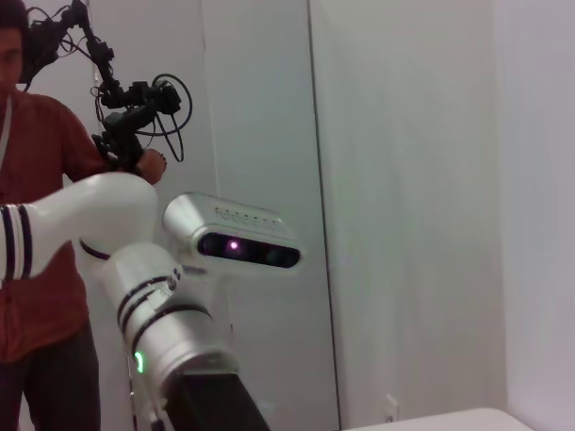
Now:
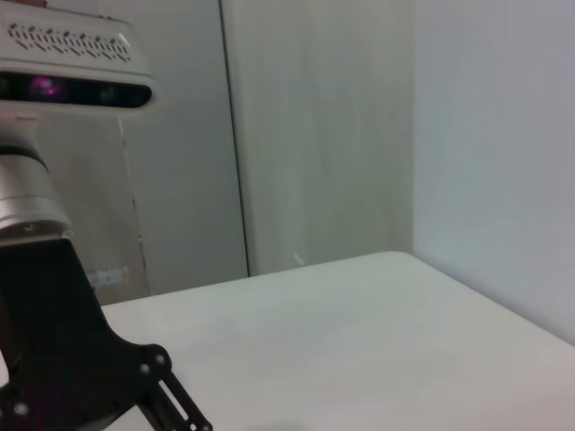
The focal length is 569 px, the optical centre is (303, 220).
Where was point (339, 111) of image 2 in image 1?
[429, 255]
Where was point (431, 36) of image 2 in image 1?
[514, 204]
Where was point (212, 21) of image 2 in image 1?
[310, 167]
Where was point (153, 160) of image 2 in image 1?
[251, 292]
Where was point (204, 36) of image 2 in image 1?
[302, 180]
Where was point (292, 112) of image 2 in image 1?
[384, 252]
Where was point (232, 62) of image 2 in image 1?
[327, 203]
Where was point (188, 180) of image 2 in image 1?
[282, 311]
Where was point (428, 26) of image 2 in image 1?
[510, 196]
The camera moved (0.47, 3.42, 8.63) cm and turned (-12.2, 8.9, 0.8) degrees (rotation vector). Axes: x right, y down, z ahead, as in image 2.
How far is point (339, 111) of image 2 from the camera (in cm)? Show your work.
Match in image 1: (429, 255)
Lens distortion: small
With the camera's turn undone = (429, 255) rotated by (12.2, -8.9, -0.8) degrees = (339, 132)
Disparity in y = 132 − 111 = 21 px
Pixels from centre = 132 − 220 = -88 px
Depth = (focal length × move down − pixels from centre × move ahead) / disparity = (569 × 3.42 − (-88) × 8.63) / 21 = (1945.98 − (-759.44)) / 21 = 2705.42 / 21 = 128.8 cm
